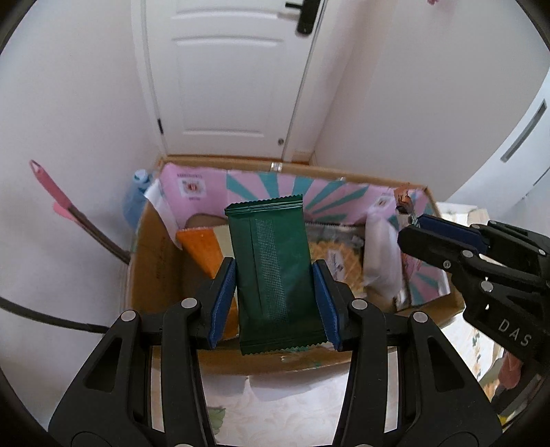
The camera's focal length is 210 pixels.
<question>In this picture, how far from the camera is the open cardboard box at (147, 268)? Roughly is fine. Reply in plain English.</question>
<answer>Close to 141 millimeters.</answer>
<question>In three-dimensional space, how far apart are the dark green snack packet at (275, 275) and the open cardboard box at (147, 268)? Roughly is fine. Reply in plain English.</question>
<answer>roughly 105 millimeters</answer>
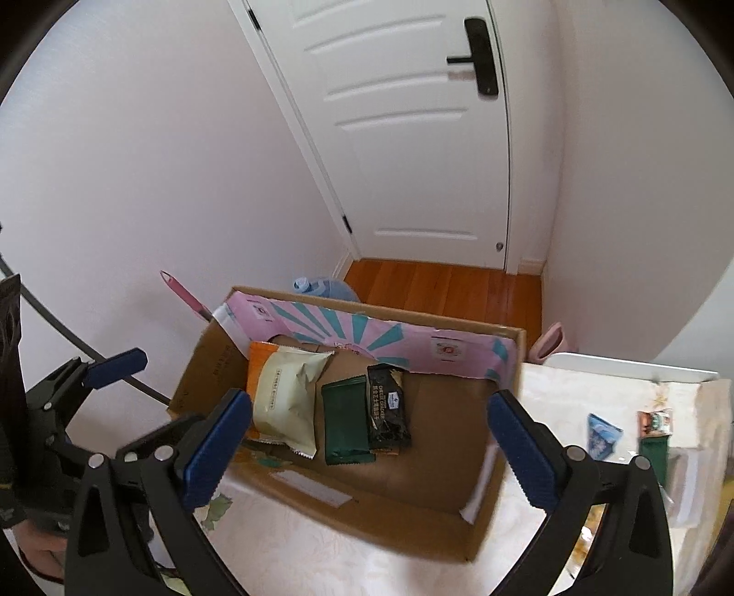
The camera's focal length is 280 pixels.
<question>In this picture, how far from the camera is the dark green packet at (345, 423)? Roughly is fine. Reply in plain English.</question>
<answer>Close to 278 millimeters.</answer>
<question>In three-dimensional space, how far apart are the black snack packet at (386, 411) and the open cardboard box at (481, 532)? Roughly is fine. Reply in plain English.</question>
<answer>roughly 157 millimeters</answer>
